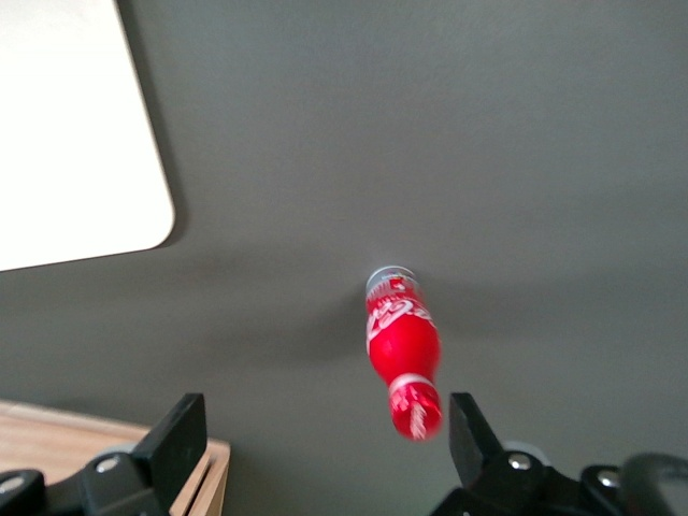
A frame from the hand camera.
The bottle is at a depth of 26.2cm.
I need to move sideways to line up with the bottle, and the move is 4.3cm to the right.
